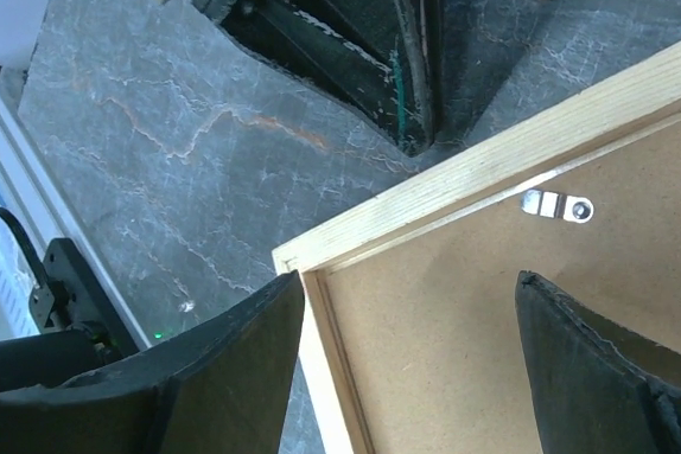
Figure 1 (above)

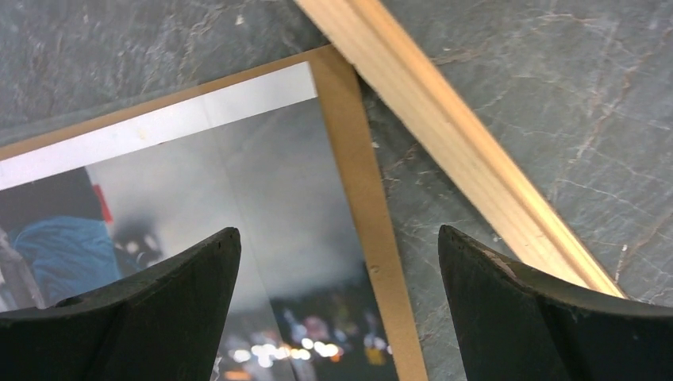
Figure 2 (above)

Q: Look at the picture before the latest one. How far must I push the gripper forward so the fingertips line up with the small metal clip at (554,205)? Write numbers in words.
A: Twenty-seven millimetres
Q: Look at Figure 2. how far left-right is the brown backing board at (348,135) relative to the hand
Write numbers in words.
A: Six millimetres to the right
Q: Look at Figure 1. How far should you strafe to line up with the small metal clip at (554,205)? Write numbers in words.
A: Forty-six millimetres to the right
